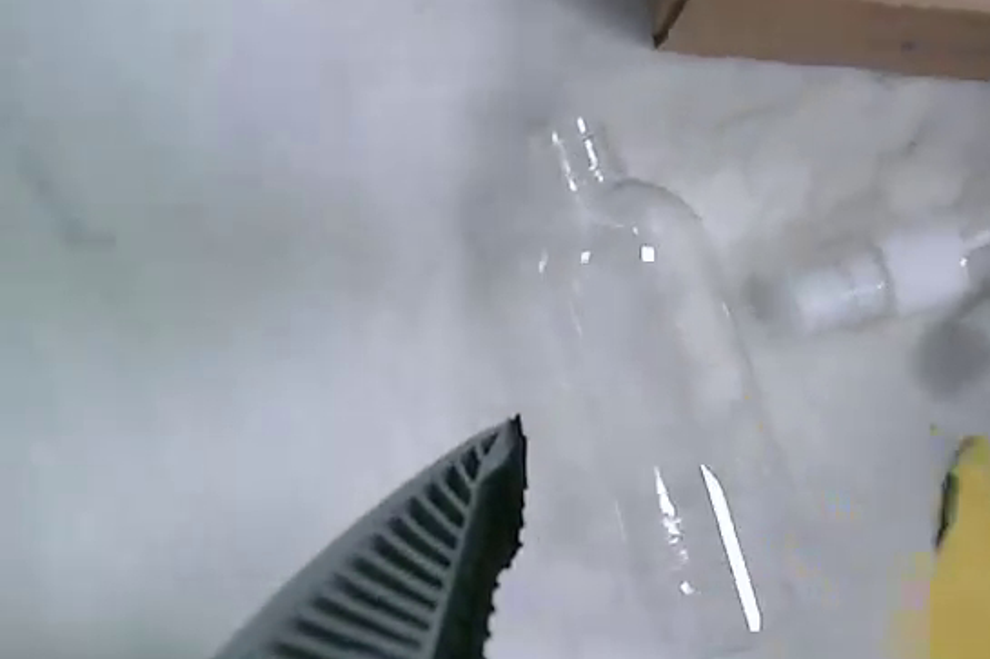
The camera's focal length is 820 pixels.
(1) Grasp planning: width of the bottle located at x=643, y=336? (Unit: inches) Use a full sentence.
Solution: The width of the bottle located at x=643, y=336 is 1.7 inches.
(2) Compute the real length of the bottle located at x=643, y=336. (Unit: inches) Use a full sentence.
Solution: The estimated length of the bottle located at x=643, y=336 is 5.5 inches.
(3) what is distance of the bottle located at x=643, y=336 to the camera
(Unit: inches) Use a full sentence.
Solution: Measured from the camera, the bottle located at x=643, y=336 is 8.0 inches away.
